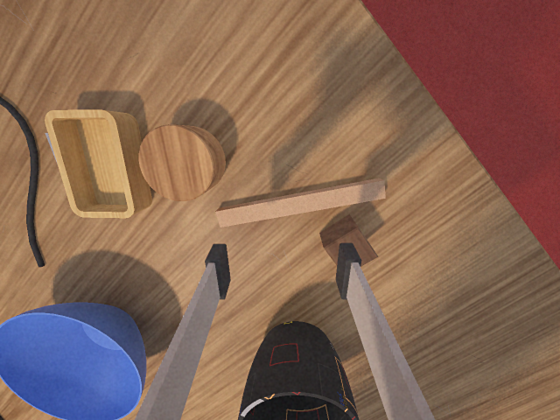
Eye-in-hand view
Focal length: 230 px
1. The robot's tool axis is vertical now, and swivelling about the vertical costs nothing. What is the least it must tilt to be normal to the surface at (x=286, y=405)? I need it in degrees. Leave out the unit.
80
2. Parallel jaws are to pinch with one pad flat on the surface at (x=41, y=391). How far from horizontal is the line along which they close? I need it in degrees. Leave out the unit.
23
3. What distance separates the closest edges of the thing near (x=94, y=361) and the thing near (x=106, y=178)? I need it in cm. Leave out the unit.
6.8
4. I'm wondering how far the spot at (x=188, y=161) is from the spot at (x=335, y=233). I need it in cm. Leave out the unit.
10.6
